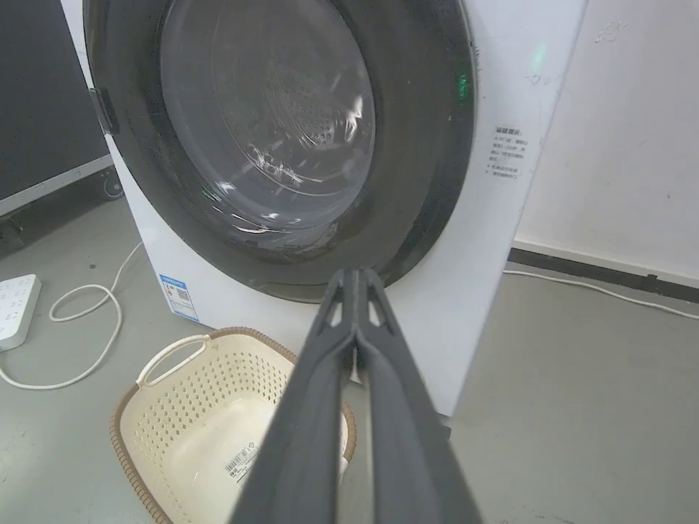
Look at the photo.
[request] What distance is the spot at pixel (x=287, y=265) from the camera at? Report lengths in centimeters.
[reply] roughly 47.4cm
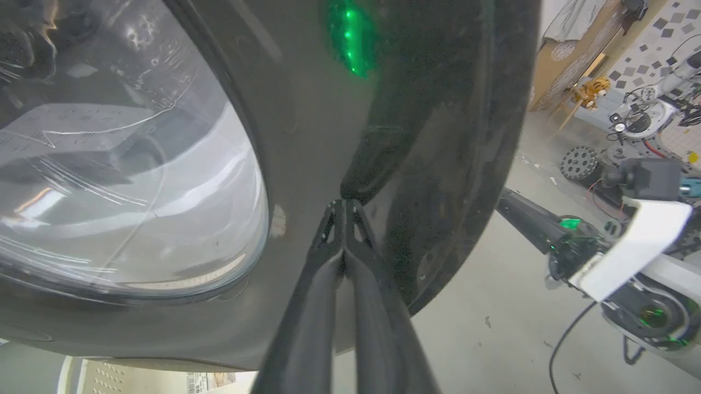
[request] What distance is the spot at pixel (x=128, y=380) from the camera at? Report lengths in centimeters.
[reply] roughly 40.3cm
